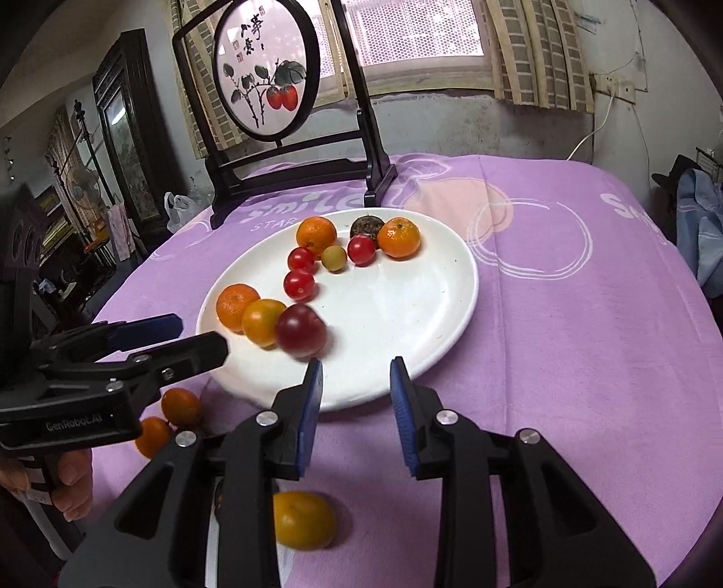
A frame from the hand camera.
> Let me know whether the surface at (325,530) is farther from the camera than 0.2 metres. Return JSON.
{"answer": false}
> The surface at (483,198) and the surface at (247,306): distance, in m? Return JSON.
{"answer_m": 0.294}
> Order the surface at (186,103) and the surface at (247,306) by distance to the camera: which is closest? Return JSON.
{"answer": "surface at (247,306)"}
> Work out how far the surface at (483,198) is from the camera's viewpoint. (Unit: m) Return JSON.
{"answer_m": 0.308}
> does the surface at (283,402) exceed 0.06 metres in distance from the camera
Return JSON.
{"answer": true}
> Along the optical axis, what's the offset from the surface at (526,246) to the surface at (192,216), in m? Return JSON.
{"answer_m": 0.786}
